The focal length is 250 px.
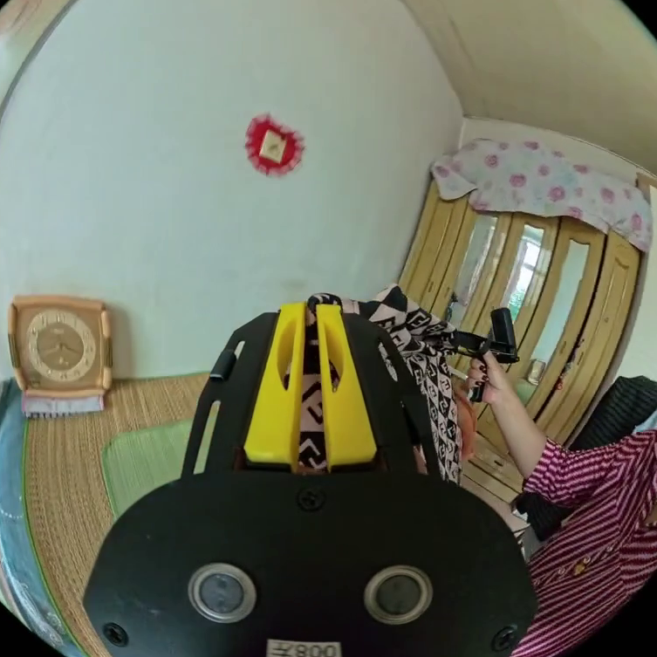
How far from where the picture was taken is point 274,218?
110.1cm

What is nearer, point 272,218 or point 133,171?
point 133,171

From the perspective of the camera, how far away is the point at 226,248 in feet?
3.26

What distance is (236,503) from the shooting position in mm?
47

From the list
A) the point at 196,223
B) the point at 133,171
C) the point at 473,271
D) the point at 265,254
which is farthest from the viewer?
the point at 473,271

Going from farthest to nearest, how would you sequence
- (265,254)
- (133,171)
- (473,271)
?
(473,271) > (265,254) > (133,171)

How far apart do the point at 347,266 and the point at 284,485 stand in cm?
168.4

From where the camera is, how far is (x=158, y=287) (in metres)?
0.83

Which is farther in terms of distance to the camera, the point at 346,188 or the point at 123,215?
the point at 346,188

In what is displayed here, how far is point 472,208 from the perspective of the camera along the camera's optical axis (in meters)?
1.85

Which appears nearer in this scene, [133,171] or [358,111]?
[133,171]

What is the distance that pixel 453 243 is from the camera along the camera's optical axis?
201.2 centimetres

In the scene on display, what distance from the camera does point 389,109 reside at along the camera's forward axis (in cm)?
129.8

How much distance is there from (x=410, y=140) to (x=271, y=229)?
1.49m

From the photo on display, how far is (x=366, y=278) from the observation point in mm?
1892

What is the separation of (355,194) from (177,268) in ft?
3.75

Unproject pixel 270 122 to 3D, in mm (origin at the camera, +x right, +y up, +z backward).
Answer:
(-248, 926, -850)

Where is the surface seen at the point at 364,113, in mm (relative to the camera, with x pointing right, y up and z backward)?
(248, 1335, -1176)

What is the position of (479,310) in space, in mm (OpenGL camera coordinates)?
(1320, 146, -1924)

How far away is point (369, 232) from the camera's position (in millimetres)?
1678

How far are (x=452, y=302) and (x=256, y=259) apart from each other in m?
1.74

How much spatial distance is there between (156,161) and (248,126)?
42.3 cm

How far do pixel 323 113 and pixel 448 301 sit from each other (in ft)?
5.81
